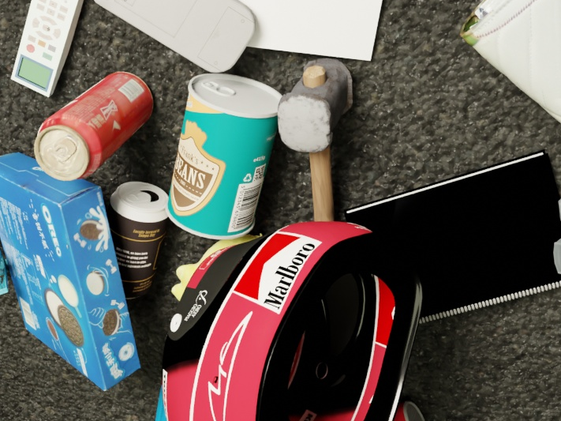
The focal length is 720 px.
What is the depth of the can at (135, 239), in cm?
85.0
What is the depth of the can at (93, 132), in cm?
74.3
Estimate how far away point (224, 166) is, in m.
0.710
